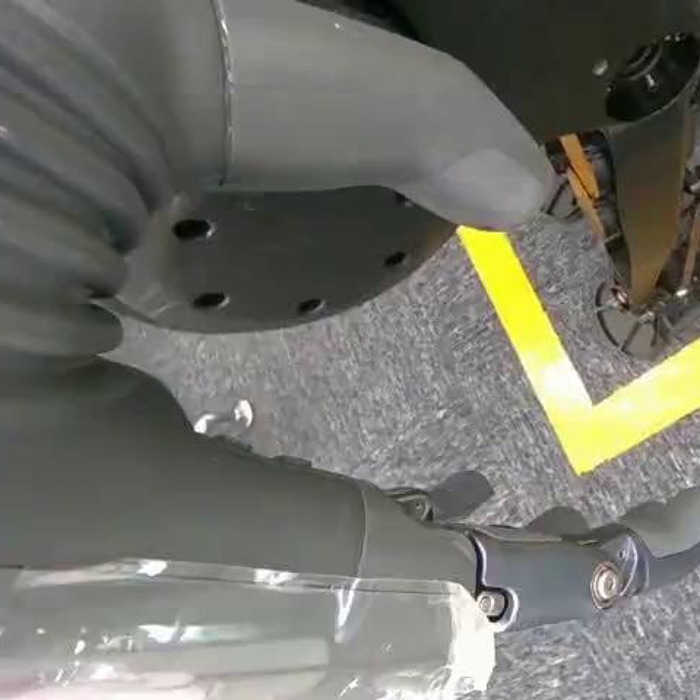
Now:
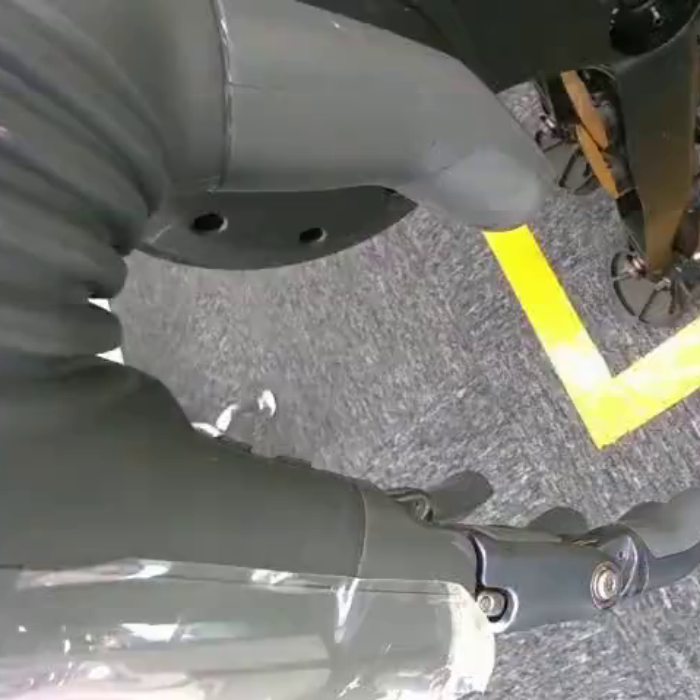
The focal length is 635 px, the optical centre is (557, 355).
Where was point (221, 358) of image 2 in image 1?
[197, 365]
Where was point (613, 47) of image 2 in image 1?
[608, 115]
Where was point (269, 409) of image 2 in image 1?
[246, 420]
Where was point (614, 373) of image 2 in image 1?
[595, 401]
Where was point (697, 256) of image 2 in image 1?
[681, 292]
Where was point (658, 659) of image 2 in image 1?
[629, 687]
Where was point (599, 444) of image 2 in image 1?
[578, 471]
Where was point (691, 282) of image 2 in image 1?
[674, 316]
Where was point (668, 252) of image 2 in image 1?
[652, 287]
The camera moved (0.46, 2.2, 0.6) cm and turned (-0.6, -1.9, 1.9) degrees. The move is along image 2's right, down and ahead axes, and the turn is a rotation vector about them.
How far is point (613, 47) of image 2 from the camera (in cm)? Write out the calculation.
Same point in image 1: (608, 115)
Lens distortion: small
Corrected for the turn = (608, 115) rotated by (0.6, 1.9, -1.9) degrees = (621, 105)
Disparity in y = 105 - 47 = 58 px
Pixels from centre = 105 - 355 = -250 px
Depth = (focal length * move down - pixels from centre * move ahead) / disparity = (635 * 2.2 - (-250) * 0.6) / 58 = (1397 - (-150)) / 58 = 1547 / 58 = 26.7 cm
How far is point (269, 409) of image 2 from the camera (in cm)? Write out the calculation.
Same point in image 1: (246, 420)
Lens distortion: small
Corrected for the turn = (246, 420) rotated by (0.6, 1.9, -1.9) degrees = (274, 422)
Disparity in y = 422 - 409 = 13 px
Pixels from centre = 422 - 355 = 67 px
Depth = (focal length * move down - pixels from centre * move ahead) / disparity = (635 * 2.2 - 67 * 0.6) / 13 = (1397 - 40.2) / 13 = 1356.8 / 13 = 104.4 cm
